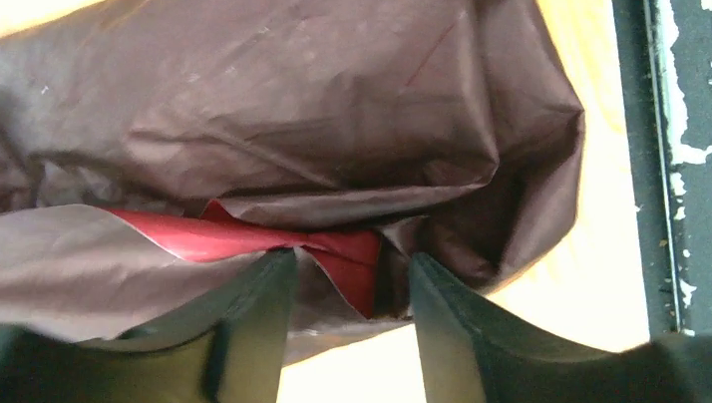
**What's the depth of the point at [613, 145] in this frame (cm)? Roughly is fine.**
approximately 12 centimetres

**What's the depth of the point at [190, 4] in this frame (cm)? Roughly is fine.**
approximately 14 centimetres

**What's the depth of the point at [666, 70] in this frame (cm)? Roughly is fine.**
approximately 10 centimetres

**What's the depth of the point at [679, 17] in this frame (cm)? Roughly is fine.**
approximately 10 centimetres

